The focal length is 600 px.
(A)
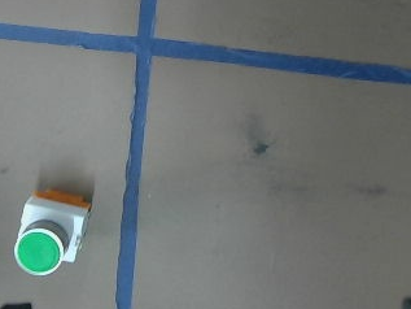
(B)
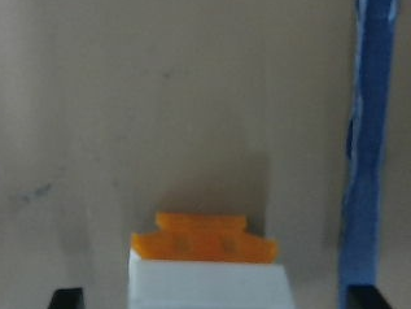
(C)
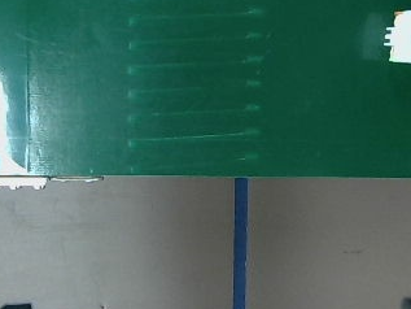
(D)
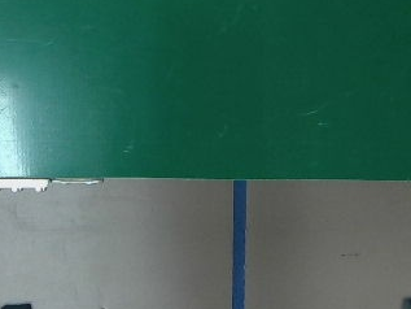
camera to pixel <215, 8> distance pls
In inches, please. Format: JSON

{"estimate_in": 14.5}

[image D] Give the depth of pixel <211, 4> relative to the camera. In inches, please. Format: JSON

{"estimate_in": 14.5}

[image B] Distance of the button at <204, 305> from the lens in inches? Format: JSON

{"estimate_in": 5.5}

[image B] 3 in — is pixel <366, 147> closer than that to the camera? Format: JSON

{"estimate": false}

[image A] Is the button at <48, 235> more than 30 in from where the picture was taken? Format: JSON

{"estimate": false}

